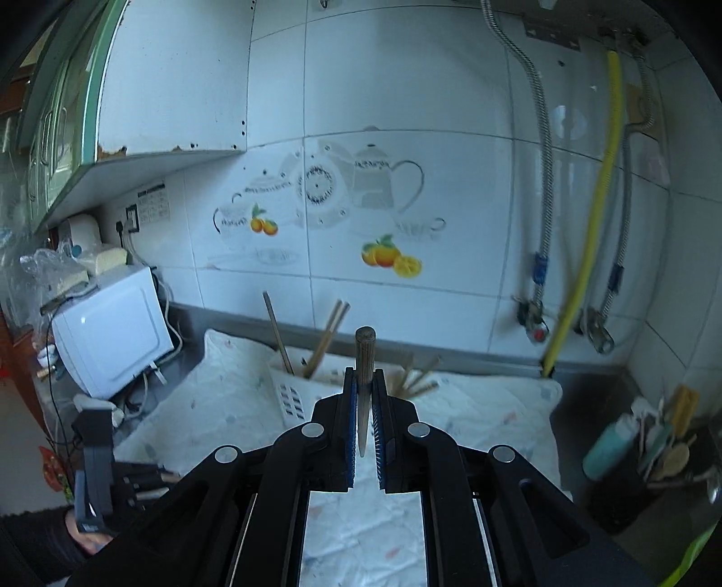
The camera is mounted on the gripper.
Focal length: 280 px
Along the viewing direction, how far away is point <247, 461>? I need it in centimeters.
7 centimeters.

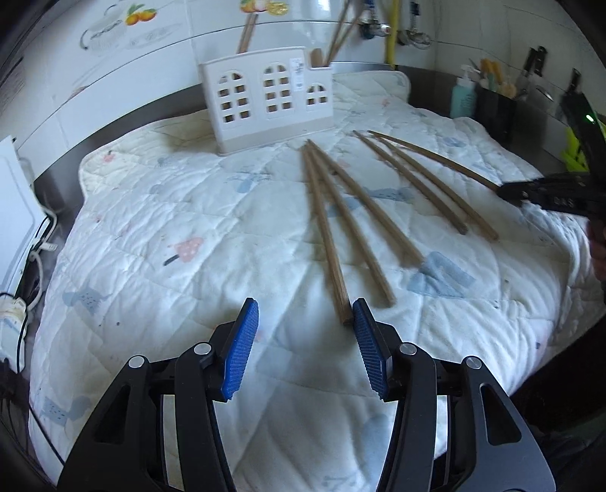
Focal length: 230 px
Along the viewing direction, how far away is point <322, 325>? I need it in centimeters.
12 centimeters.

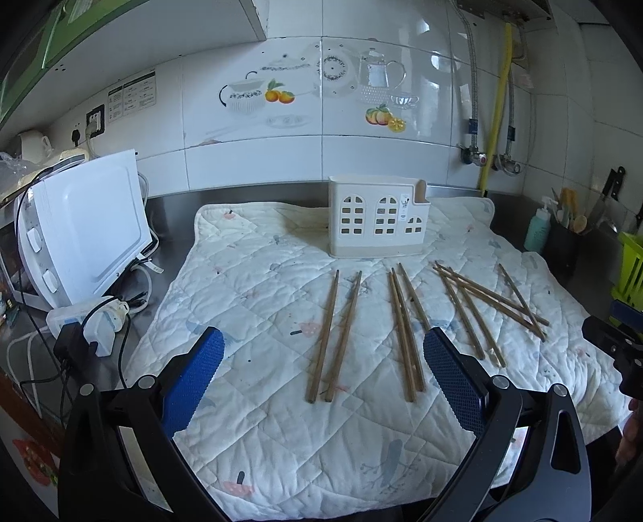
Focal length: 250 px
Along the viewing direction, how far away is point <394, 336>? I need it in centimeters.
29 centimeters.

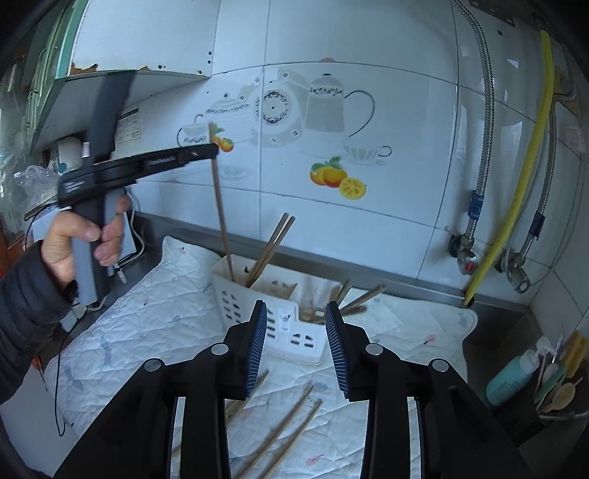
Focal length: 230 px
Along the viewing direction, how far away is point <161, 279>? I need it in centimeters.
51 centimeters.

